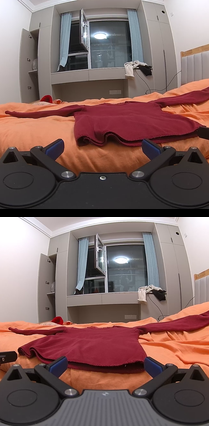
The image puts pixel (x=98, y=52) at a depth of 9 feet.
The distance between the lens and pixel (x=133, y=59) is 8 feet.
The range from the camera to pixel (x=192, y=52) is 4 feet.
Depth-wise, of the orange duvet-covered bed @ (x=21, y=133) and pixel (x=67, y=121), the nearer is the orange duvet-covered bed @ (x=21, y=133).
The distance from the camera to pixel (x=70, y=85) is 8 feet.
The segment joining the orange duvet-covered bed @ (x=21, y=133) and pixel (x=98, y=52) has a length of 10 feet.
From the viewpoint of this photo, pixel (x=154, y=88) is 7 feet away.
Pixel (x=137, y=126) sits 1 foot from the camera.
